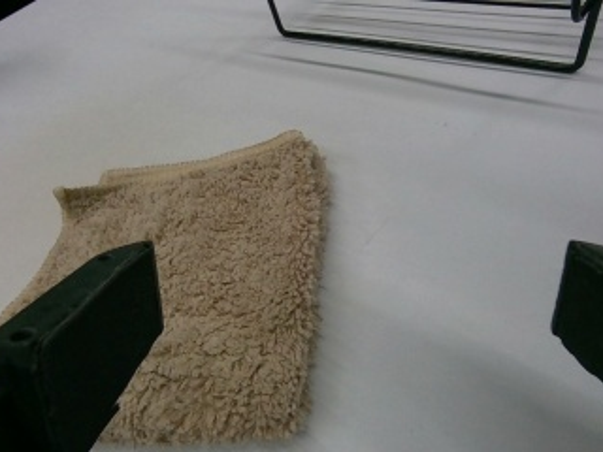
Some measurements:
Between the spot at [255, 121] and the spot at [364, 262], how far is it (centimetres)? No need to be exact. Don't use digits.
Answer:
thirteen centimetres
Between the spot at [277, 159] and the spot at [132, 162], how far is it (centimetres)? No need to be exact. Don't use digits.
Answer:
eleven centimetres
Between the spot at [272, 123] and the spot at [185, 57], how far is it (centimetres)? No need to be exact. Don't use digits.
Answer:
fourteen centimetres
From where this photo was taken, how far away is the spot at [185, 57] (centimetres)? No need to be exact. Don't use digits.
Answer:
thirty-three centimetres
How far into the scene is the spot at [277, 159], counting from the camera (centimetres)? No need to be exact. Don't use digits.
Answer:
nineteen centimetres
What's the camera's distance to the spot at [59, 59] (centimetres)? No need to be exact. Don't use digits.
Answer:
forty centimetres
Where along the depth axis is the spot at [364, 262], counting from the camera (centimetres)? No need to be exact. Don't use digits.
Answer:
sixteen centimetres
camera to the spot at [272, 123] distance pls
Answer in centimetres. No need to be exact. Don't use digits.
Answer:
twenty-four centimetres
